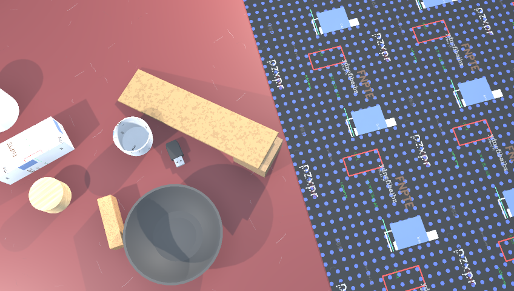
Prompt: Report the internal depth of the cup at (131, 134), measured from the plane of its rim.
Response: 3.2 centimetres

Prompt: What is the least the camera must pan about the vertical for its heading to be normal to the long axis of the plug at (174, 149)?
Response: 65°

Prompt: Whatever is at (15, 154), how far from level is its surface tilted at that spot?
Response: 0°

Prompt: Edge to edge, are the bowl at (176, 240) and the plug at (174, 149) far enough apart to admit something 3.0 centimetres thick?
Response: yes

